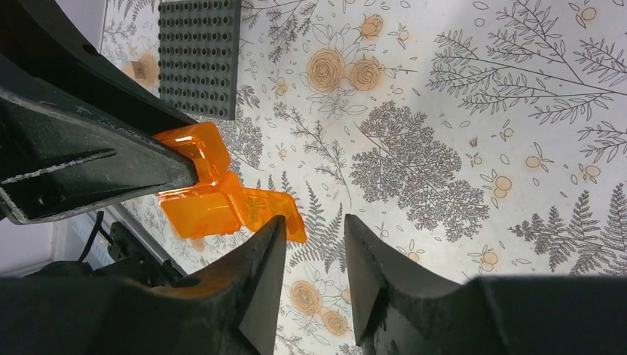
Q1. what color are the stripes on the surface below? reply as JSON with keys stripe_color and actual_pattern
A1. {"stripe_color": null, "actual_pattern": "not striped; line-drawn leaves, branches and flowers"}

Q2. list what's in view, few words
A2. black gripper fingers, black tool with orange tips, dark studded plate, botanical-print surface, black cable

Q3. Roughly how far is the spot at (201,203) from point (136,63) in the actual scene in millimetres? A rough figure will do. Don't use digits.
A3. three hundred eighty-three millimetres

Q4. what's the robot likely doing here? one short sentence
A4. It seems to be moving its open jaws near the black, orange-tipped tool, perhaps to grasp it.

